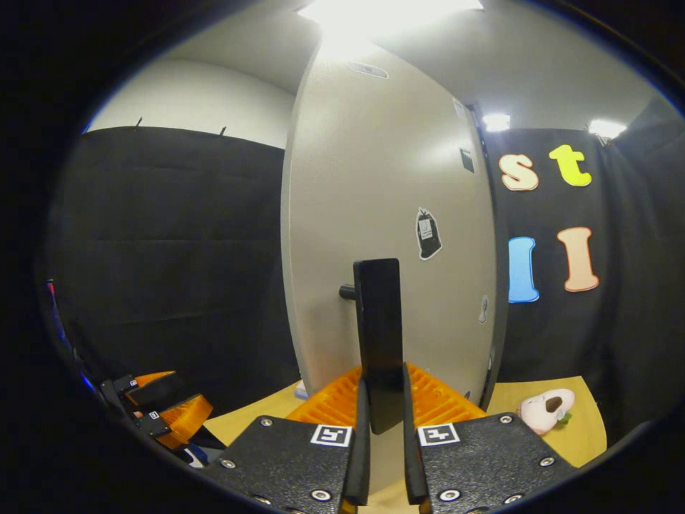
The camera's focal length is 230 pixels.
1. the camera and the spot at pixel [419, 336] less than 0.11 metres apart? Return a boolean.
False
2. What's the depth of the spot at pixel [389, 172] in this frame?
182 millimetres
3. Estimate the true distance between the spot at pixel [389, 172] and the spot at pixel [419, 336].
172 millimetres
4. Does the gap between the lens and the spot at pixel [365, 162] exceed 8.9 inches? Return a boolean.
False
